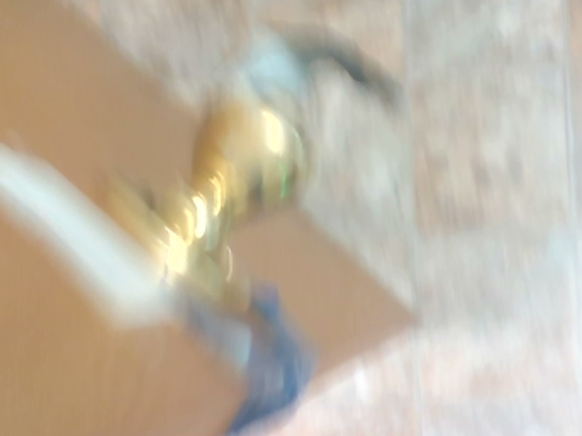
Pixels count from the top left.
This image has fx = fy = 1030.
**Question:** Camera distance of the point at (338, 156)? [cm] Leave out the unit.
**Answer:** 125.7

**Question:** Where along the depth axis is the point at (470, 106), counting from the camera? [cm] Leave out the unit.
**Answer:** 123.7

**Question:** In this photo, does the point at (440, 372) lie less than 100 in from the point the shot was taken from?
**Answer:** Yes

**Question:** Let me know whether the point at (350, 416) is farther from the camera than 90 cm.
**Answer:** Yes

